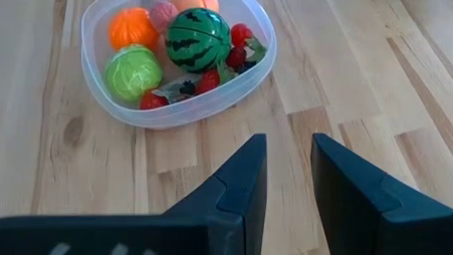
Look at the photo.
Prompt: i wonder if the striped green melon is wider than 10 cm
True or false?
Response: False.

